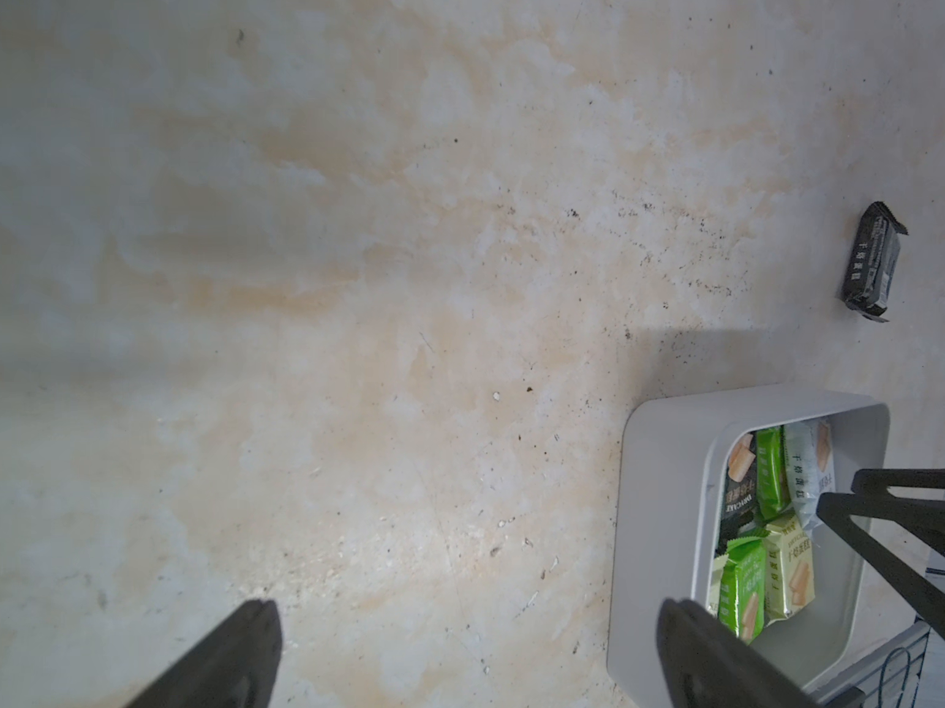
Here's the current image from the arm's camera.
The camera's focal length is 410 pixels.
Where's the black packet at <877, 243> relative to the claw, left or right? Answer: right
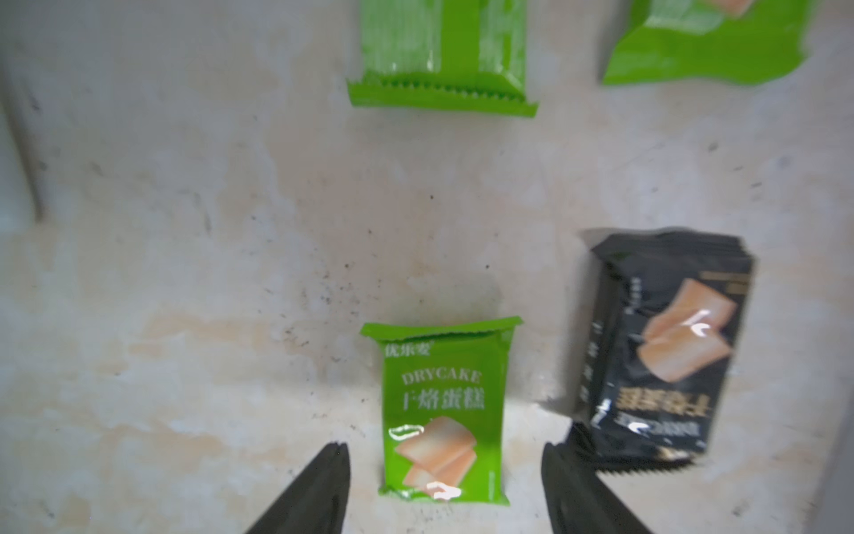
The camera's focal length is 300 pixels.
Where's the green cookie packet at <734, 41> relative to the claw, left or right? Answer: right
